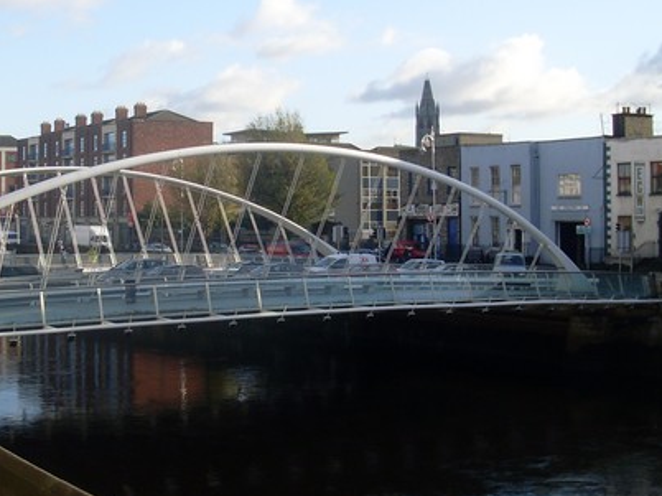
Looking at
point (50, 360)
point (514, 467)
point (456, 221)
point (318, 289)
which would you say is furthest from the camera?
point (456, 221)

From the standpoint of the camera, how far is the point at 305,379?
44.7 metres

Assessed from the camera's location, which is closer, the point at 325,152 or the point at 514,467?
the point at 514,467

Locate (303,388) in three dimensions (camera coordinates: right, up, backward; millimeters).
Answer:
(-1063, -5420, -42648)

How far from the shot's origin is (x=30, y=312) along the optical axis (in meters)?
29.2

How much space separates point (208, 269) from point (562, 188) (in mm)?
24126

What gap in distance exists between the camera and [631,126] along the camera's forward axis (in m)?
65.3

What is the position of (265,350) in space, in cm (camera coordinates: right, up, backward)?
(-323, -504, -5425)

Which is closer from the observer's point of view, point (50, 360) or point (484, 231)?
point (50, 360)

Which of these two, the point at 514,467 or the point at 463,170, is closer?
the point at 514,467

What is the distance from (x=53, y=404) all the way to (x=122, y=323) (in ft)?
30.5

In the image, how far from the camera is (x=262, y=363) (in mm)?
49884

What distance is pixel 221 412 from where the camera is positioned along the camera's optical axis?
37323mm

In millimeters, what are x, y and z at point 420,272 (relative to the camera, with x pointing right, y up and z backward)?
(3082, -844, -37870)

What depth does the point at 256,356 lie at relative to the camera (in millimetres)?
52116

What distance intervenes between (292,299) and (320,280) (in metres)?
1.29

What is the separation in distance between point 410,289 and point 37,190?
42.3 ft

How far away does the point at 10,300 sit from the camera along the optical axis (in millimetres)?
29093

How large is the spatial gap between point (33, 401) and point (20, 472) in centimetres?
2644

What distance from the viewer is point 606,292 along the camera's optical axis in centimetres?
4252

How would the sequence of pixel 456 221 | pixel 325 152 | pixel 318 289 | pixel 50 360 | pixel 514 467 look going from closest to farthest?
pixel 514 467 → pixel 318 289 → pixel 325 152 → pixel 50 360 → pixel 456 221

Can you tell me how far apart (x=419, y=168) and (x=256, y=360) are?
1266 centimetres

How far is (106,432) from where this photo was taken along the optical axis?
33.6 meters
